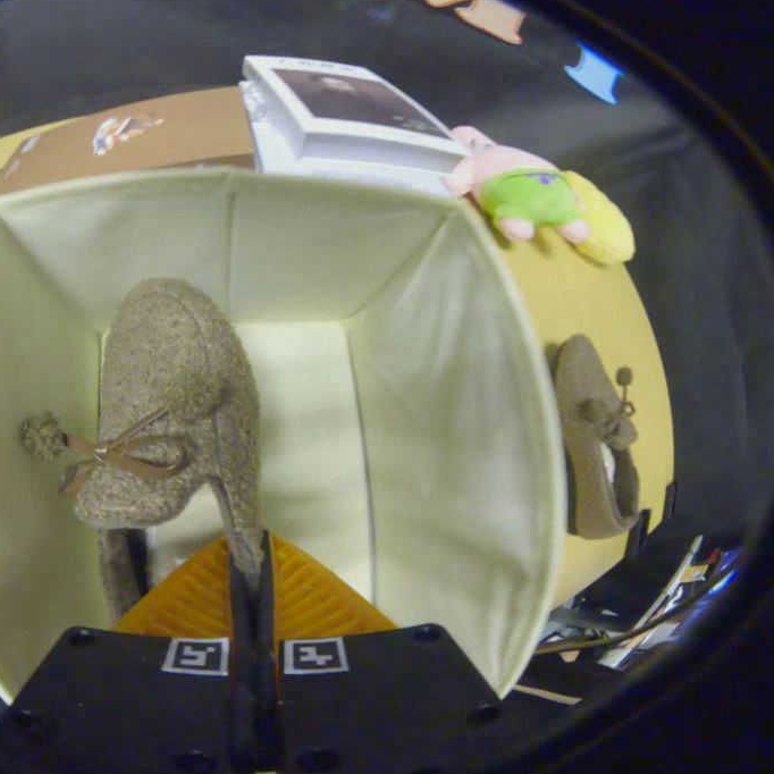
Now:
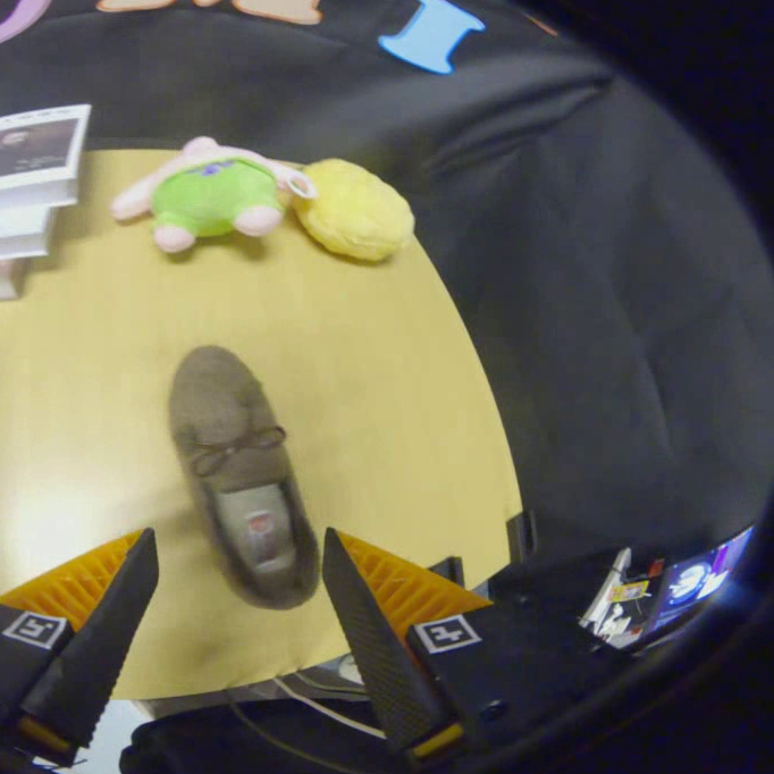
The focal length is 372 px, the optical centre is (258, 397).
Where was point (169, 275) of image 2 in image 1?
[506, 259]
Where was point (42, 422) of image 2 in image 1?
hidden
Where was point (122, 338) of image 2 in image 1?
hidden
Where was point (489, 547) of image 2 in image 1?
[659, 503]
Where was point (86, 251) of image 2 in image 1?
hidden
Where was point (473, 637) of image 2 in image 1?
on the gripper
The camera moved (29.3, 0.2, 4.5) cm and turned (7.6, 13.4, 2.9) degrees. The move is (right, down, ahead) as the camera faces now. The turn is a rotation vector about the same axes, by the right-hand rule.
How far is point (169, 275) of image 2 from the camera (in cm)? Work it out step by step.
In image 1: (506, 259)
Lens distortion: too large to triangulate
Estimated depth ~ 37.5 cm
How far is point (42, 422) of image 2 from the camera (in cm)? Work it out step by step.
In image 1: hidden, so can't triangulate
Estimated depth ~ 26.6 cm
